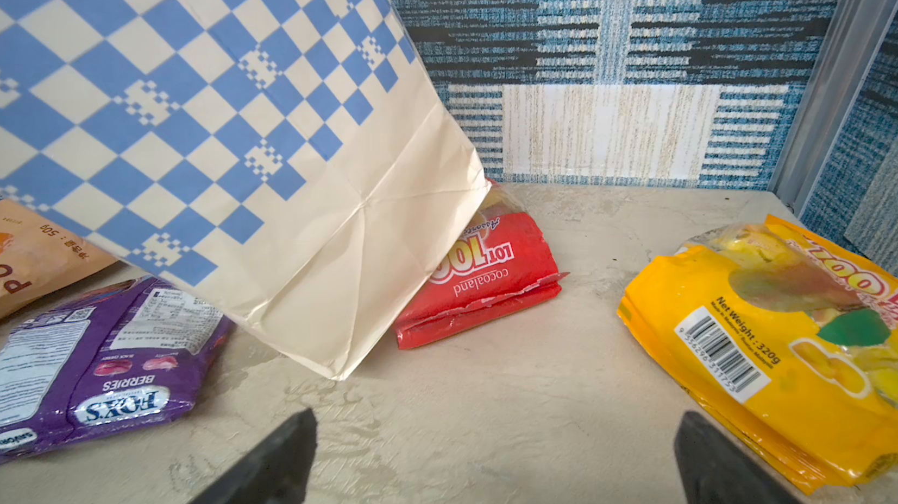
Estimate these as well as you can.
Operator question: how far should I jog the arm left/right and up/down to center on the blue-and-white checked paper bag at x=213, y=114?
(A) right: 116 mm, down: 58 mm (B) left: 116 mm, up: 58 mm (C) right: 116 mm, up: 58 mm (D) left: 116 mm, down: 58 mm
B
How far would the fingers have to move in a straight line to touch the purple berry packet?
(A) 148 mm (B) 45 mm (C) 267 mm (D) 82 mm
C
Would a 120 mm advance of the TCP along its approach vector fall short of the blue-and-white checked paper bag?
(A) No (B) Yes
A
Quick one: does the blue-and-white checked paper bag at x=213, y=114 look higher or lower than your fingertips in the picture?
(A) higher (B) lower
A
